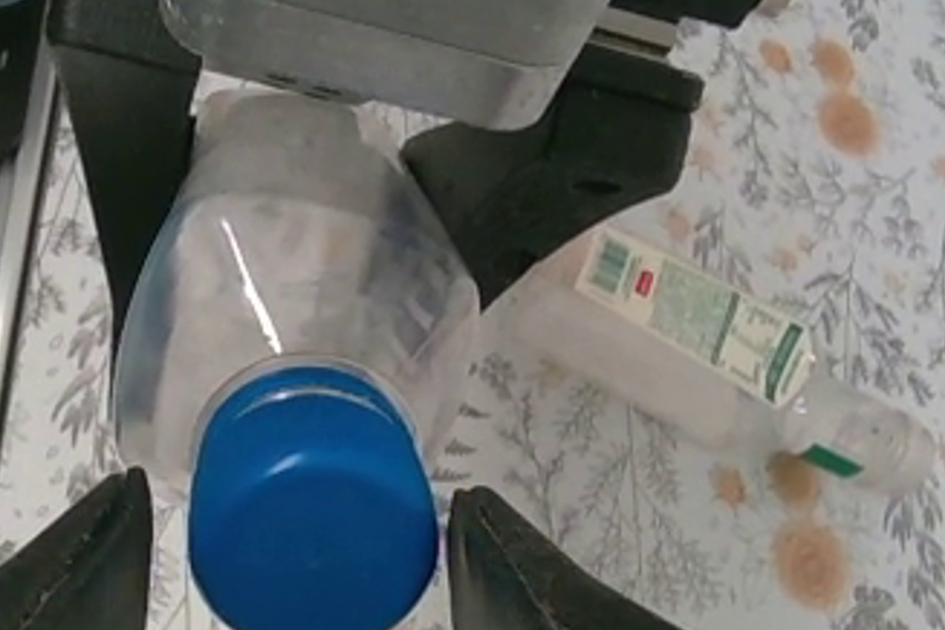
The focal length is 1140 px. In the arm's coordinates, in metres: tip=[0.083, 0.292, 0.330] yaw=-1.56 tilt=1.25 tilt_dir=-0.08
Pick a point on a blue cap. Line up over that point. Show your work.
Blue cap: at (307, 507)
Going straight down, the gripper lands at: (298, 508)
Gap right in the picture: about -0.003 m
Gap up in the picture: about -0.004 m
Picture right, in the arm's axes = (cos(yaw), sin(yaw)) = (cos(-1.56), sin(-1.56)) = (0.011, -1.000)
Picture up, in the arm's axes = (-sin(yaw), cos(yaw)) = (1.000, 0.011)
Move = gap right * picture right + gap up * picture up = -0.003 * (0.011, -1.000) + (-0.004) * (1.000, 0.011) = (-0.004, 0.003) m
New position = tip + move = (0.083, 0.292) + (-0.004, 0.003) = (0.079, 0.295) m
Distance to move = sqrt((-0.004)^2 + 0.003^2) = 0.005 m
Lined up to begin with (within 0.02 m)? 0.005 < 0.02, so yes
